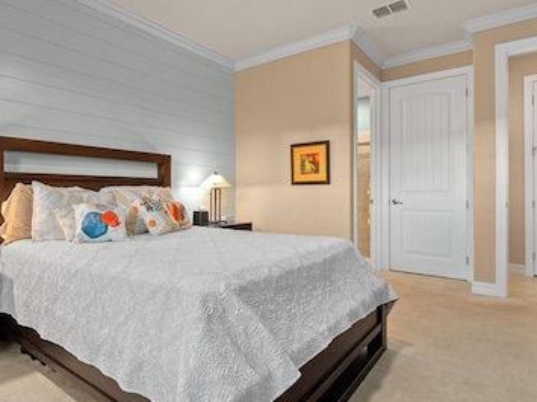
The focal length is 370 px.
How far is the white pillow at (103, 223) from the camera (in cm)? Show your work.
Edges: (75, 223), (126, 223)
True span: about 34.1 cm
Apparent span = 126 - 75 = 51 px
Distance from the camera = focal length * true span / apparent span = 370 * 34.1 / 51 = 247.4 cm
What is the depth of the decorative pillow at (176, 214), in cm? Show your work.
Edges: (170, 199), (188, 228)
True span: about 29.7 cm
Apparent span = sqrt((188 - 170)^2 + (228 - 199)^2) = 34 px
Distance from the camera = focal length * true span / apparent span = 370 * 29.7 / 34 = 323.2 cm
